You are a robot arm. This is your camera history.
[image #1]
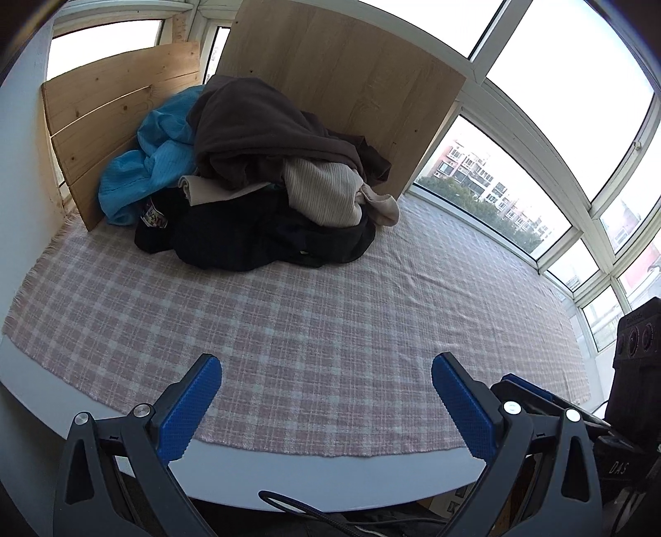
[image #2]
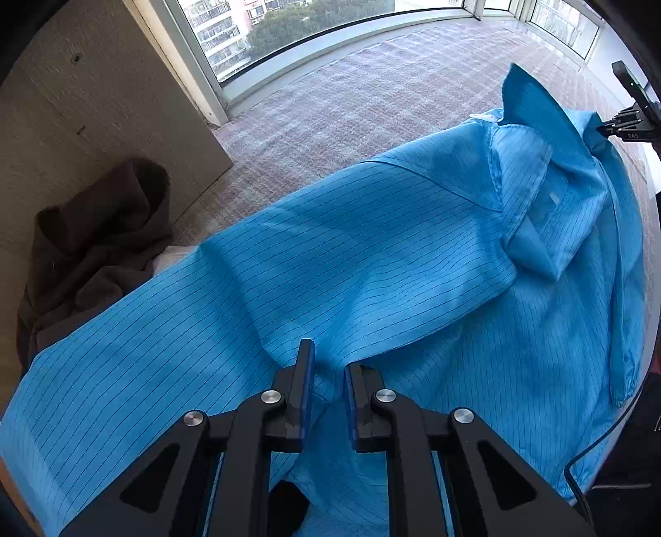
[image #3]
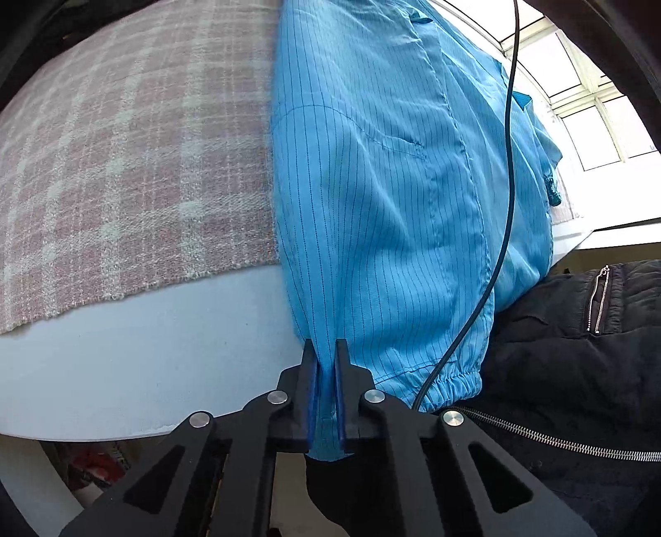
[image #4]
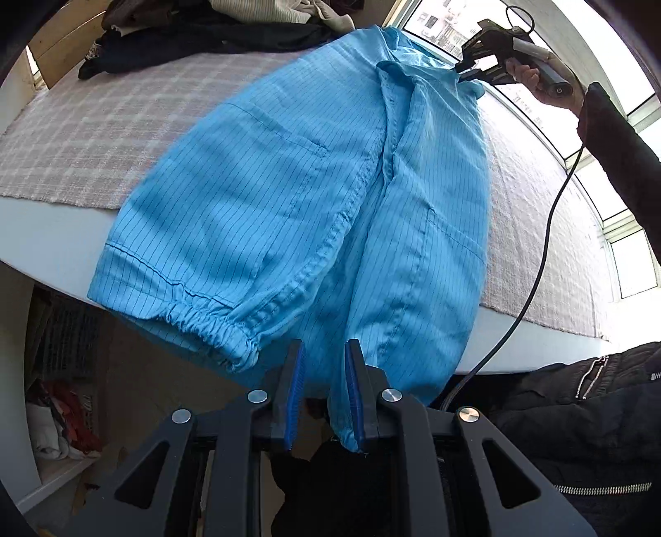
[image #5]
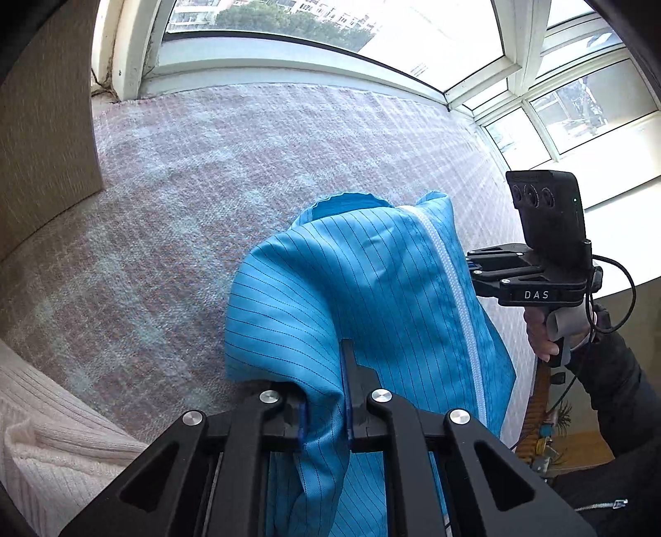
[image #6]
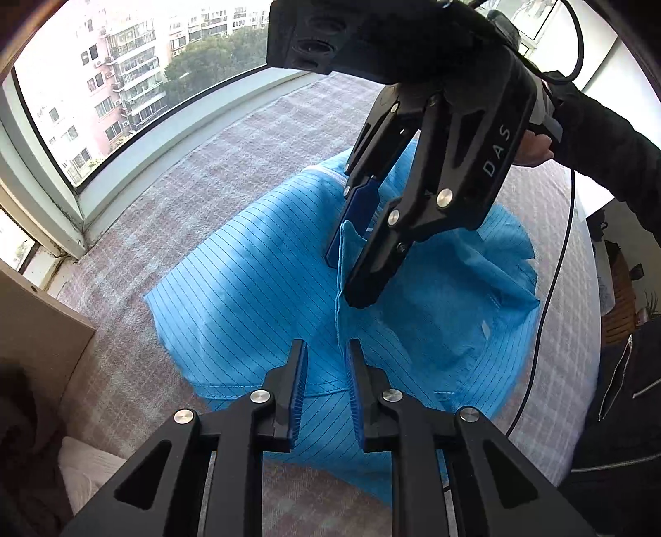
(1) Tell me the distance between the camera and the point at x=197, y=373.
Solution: approximately 11.4 cm
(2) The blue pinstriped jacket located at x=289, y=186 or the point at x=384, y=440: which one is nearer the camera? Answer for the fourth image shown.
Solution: the point at x=384, y=440
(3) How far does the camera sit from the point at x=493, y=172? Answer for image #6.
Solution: approximately 6.7 cm
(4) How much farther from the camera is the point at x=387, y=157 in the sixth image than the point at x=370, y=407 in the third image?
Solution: 5.4 cm
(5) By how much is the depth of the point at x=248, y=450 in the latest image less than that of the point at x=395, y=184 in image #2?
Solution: 7.7 cm
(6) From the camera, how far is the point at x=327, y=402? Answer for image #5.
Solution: approximately 8.4 cm
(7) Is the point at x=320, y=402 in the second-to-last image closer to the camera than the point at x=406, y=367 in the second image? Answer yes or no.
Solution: yes
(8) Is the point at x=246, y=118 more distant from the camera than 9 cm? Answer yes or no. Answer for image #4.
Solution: yes
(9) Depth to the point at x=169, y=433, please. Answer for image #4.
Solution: approximately 5.3 cm
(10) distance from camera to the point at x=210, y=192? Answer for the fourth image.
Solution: approximately 13.7 cm
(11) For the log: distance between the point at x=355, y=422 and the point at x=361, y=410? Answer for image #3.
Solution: approximately 0.5 cm
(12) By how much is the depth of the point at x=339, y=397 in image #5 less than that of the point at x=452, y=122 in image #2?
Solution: 12.2 cm
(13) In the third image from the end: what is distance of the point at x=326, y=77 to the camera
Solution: approximately 19.9 cm
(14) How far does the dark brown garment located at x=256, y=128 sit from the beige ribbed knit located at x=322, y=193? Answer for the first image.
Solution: approximately 12.6 cm
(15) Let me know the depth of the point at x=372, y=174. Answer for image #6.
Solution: approximately 12.3 cm
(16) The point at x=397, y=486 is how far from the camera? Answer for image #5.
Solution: approximately 4.4 cm
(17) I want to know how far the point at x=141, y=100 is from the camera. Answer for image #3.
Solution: approximately 11.0 cm
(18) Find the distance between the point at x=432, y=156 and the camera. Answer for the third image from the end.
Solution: approximately 19.4 cm
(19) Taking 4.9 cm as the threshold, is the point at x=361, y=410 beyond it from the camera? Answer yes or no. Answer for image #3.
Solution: yes
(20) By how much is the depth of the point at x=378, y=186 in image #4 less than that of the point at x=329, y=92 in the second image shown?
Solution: 5.9 cm
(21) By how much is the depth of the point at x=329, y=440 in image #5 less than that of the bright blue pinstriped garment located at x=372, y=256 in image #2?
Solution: 4.5 cm
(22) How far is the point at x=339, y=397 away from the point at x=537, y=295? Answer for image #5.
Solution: approximately 17.8 cm
